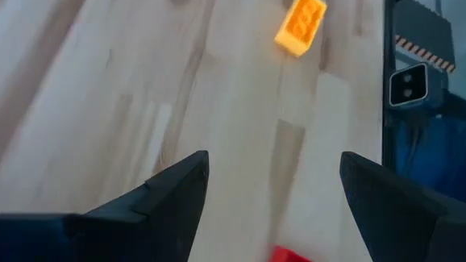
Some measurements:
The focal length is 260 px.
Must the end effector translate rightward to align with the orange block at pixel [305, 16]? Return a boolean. True
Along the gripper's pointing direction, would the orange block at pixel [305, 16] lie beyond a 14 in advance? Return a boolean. False
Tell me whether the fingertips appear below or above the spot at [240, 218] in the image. Above
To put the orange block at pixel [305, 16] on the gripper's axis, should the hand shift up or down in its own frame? Up
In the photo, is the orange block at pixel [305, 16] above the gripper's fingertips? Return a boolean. True
